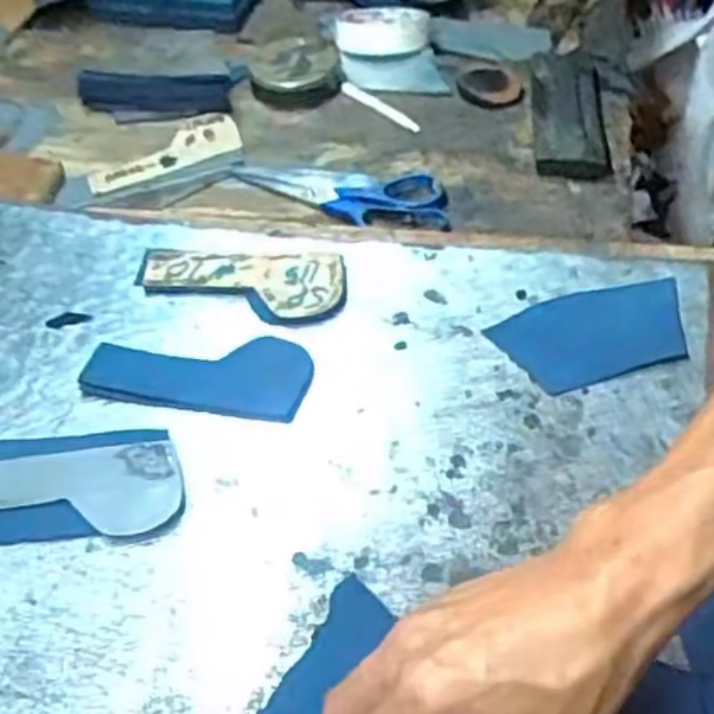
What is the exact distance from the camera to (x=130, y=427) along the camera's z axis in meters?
0.491

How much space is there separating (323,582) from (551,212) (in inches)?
13.31

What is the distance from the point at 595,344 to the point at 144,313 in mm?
280

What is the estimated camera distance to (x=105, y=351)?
52.9 cm

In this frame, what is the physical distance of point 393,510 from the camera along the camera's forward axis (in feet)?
1.468

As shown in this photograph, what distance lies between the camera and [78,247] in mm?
602

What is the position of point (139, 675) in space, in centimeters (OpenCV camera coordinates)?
(-10.1, 14.8, 39.7)

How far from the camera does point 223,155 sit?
2.275 ft

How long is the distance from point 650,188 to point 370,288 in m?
0.689

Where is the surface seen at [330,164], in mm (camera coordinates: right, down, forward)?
(-20, -149, 684)

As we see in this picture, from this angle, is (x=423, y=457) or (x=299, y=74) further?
(x=299, y=74)

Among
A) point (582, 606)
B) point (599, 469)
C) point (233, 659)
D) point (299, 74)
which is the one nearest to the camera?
point (582, 606)

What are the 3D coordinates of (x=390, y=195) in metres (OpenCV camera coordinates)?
(0.025, -0.118, 0.640)

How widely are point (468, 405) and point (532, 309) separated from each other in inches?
3.01

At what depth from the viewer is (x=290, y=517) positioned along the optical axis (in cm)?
45.0

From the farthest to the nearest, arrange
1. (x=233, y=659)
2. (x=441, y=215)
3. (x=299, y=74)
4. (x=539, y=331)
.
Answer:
(x=299, y=74), (x=441, y=215), (x=539, y=331), (x=233, y=659)

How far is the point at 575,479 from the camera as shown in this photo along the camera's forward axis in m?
0.448

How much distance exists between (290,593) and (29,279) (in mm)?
296

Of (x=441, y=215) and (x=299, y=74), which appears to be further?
(x=299, y=74)

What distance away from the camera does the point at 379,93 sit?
2.444ft

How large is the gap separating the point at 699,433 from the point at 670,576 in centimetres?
5.8

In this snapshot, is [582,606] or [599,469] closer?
[582,606]

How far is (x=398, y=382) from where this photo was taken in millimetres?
501
